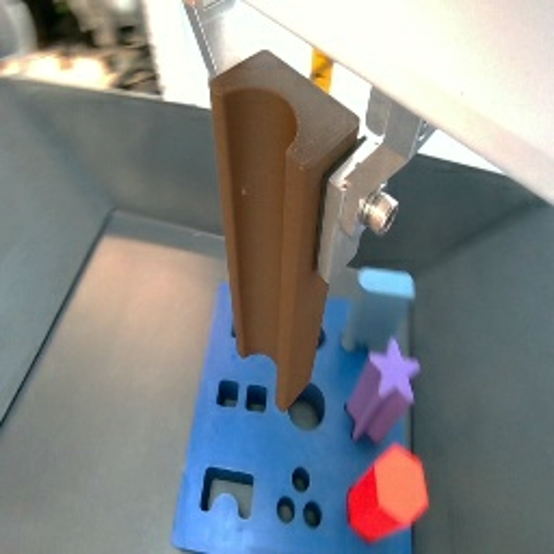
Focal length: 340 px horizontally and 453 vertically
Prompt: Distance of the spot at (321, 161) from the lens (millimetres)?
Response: 104 mm

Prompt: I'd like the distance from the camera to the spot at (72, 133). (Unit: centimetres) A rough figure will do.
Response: 51 cm

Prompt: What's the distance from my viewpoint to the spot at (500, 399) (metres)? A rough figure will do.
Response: 0.35 m

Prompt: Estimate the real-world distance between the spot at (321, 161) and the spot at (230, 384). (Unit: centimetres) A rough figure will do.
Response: 32 cm

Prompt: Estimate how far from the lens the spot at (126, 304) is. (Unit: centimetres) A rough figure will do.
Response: 49 cm

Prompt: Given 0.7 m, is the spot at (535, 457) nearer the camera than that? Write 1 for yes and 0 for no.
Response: 1

